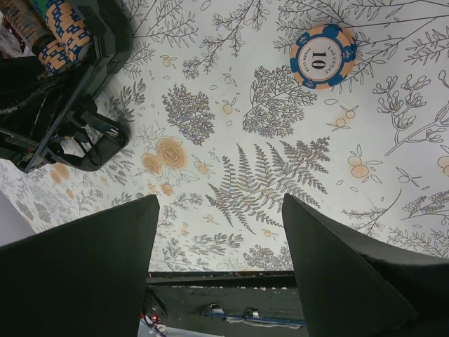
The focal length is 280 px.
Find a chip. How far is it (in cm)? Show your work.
Pixel: (323, 52)
Endpoints: (290, 56), (355, 56)
Size in the image = 355 − 290 = 65 px
Real size ≈ 4.1 cm
Depth = focal length × real size / size in the image = 280 × 4.1 / 65 = 17.7 cm
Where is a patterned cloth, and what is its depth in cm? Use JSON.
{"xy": [229, 136], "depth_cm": 26.2}
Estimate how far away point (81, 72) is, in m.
0.248
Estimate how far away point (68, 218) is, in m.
0.555
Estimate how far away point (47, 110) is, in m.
0.293
